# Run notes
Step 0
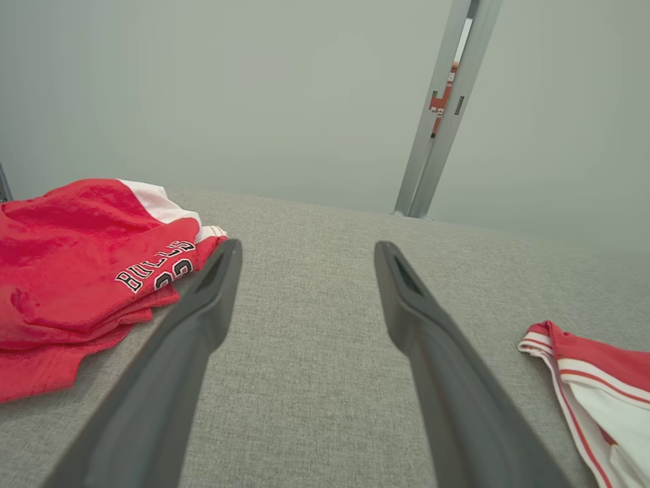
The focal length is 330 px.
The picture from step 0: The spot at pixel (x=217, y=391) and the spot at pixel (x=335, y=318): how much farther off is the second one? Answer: Roughly 6.3 cm
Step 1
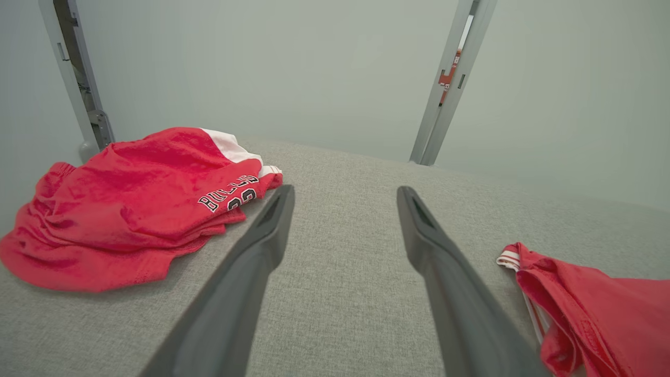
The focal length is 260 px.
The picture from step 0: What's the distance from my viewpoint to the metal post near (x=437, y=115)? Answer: Roughly 66.3 cm
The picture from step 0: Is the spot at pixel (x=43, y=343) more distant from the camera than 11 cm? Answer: Yes
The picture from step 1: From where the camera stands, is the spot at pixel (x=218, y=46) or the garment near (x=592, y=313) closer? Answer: The garment near (x=592, y=313)
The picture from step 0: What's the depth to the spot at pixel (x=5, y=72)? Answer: Roughly 60.4 cm
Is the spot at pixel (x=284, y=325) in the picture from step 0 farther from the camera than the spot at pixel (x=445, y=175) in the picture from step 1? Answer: No
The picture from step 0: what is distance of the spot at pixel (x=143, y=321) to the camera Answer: Roughly 22.1 cm
